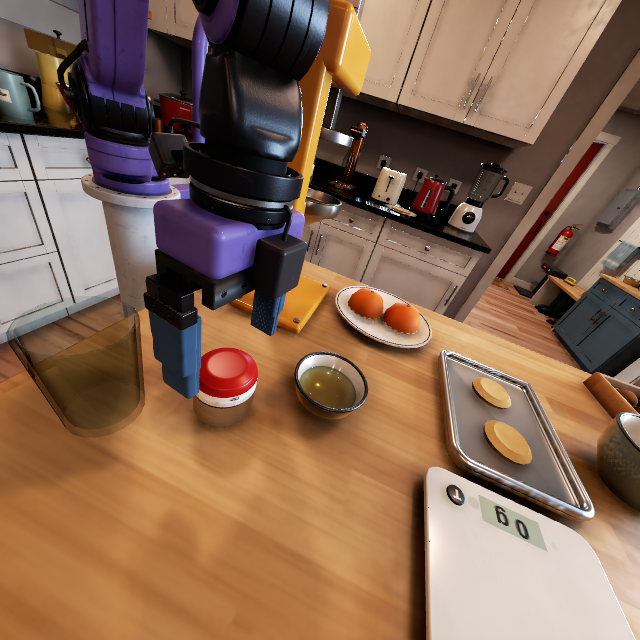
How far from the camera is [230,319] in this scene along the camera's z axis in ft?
1.339

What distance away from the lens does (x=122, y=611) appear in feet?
0.530

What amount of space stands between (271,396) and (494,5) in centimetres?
203.8

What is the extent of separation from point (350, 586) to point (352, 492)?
0.065 meters

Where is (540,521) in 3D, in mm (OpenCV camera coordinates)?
(219, 200, 260)

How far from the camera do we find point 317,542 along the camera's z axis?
0.703ft

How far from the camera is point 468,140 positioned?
1.739 meters

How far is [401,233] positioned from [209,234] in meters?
1.613

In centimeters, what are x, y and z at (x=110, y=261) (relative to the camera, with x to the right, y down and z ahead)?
(-119.3, -33.3, 149.2)

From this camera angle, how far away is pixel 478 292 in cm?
216.0

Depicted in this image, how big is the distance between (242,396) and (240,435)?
48 mm

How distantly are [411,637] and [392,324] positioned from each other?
38.3cm

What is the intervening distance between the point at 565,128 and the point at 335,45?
217.2 centimetres

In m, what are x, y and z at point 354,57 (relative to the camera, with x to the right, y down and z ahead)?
(0.036, -0.277, 0.277)

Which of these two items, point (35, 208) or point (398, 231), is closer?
point (35, 208)

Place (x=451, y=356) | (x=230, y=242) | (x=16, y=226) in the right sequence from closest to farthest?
(x=230, y=242) < (x=451, y=356) < (x=16, y=226)

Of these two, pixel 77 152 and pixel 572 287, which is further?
pixel 572 287

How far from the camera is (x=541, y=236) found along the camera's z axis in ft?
13.506

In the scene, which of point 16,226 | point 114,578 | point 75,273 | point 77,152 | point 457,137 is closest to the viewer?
point 114,578

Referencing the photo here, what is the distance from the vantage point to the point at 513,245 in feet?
6.325

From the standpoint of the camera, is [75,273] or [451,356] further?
[75,273]

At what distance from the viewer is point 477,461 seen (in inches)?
11.66

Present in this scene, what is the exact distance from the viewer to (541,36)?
4.079 ft
